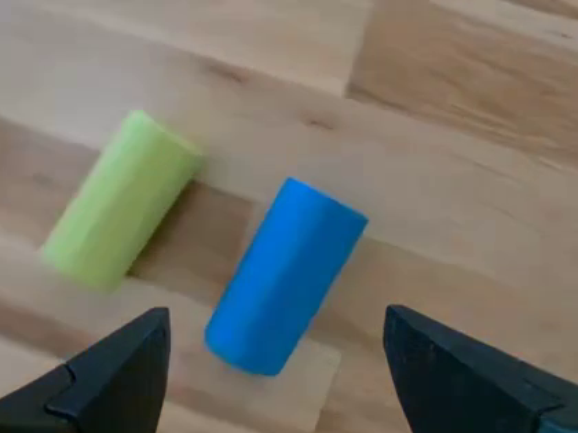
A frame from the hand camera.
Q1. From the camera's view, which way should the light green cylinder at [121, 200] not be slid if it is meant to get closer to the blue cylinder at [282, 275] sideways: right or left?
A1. Left

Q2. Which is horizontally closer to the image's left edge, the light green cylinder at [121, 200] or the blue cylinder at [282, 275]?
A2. The light green cylinder

